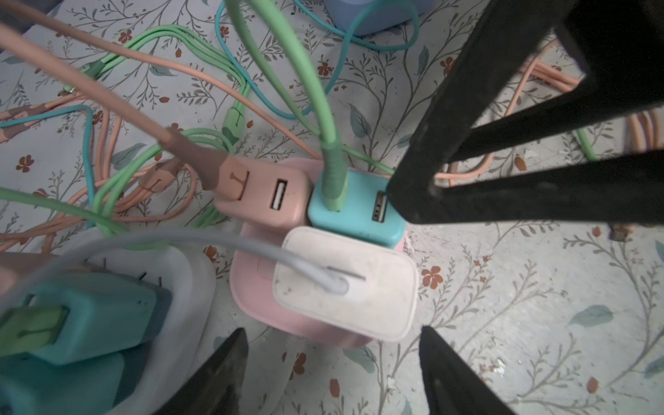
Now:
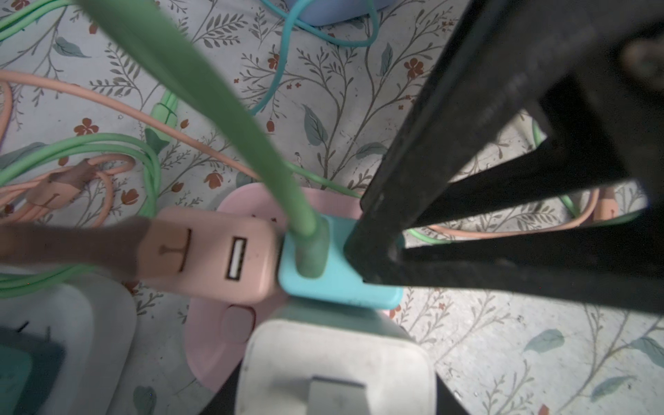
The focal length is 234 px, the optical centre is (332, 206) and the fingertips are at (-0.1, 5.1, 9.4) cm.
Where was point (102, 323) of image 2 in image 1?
[196, 277]
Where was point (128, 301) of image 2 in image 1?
[210, 266]
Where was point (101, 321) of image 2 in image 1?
[195, 275]
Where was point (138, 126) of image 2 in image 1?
[214, 127]
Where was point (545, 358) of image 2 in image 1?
[593, 332]
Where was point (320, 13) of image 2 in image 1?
[364, 24]
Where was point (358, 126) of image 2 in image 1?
[399, 119]
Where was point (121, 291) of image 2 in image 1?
[206, 258]
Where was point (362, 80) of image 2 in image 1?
[401, 79]
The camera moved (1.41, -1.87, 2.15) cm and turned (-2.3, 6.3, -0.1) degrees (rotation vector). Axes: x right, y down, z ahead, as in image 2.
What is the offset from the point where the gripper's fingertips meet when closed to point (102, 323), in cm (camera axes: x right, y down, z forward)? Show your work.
Match in image 1: (196, 277)
Lens distortion: small
With the camera's turn undone = (196, 277) rotated by (2.3, -6.3, 0.1) degrees = (161, 271)
Disparity in x = 161 - 102 = 59 px
Pixels from centre = 161 - 332 = -171 px
Depth = (focal length * move right - pixels from centre * move ahead) / disparity = (234 * 1.41 - (-171) * 2.15) / 59 = (329.94 - (-367.65)) / 59 = 697.59 / 59 = 11.8 cm
Right of the camera ≈ -11.6 cm
Down from the camera ≈ 5.5 cm
From the fingertips = (right, down, depth) - fingertips = (-11.6, 5.5, 11.8) - (-0.1, 5.1, 9.4) = (-11.5, 0.4, 2.4) cm
Between the fingers? no
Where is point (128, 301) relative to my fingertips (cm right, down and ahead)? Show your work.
Match in image 1: (210, 266)
Lens distortion: small
With the camera's turn undone = (210, 266) rotated by (2.3, -6.3, 0.1) degrees = (176, 259)
Disparity in x = 176 - 128 = 48 px
Pixels from centre = 176 - 332 = -156 px
Depth = (focal length * move right - pixels from centre * move ahead) / disparity = (234 * 1.41 - (-156) * 2.15) / 48 = (329.94 - (-335.4)) / 48 = 665.34 / 48 = 13.9 cm
Right of the camera ≈ -12.2 cm
Down from the camera ≈ 5.3 cm
From the fingertips = (right, down, depth) - fingertips = (-12.2, 5.3, 13.9) - (-0.1, 5.1, 9.4) = (-12.1, 0.2, 4.5) cm
Between the fingers? no
